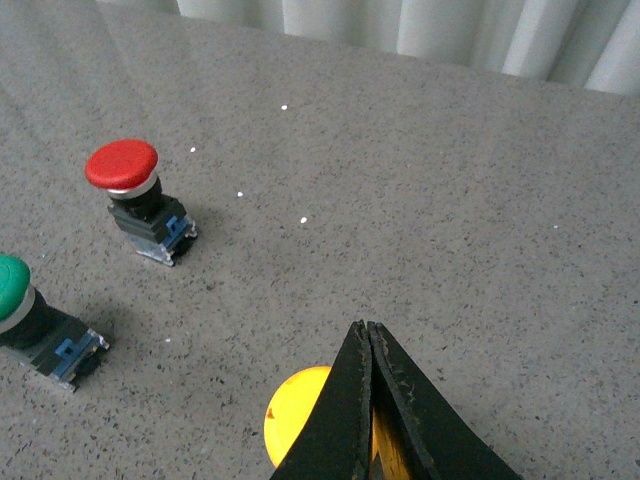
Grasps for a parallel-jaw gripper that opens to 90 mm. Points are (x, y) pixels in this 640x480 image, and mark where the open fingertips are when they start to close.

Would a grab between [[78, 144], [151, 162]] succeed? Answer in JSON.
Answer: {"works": false, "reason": "finger_hits_object"}

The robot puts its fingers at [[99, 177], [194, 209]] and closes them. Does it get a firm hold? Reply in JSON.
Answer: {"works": true}

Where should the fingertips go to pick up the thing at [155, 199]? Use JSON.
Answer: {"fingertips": [[88, 218], [186, 176]]}

